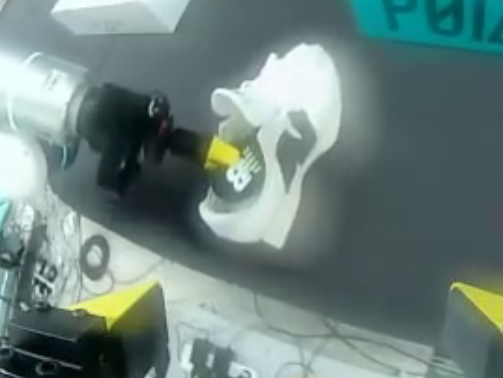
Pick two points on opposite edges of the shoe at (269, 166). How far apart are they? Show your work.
Actual span ≈ 24.2 cm
Edge pixels: (262, 240), (281, 56)
Apparent span = √((281 - 262)² + (240 - 56)²) = 185 px
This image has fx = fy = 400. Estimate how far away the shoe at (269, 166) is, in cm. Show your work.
Distance from the camera = focal length × actual span / apparent span = 400 × 24.2 / 185 = 52.3 cm
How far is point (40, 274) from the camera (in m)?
1.581
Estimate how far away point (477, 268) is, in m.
0.419
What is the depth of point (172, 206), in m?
0.580
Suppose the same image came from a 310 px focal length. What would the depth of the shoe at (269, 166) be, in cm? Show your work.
Distance from the camera = focal length × actual span / apparent span = 310 × 24.2 / 185 = 40.6 cm
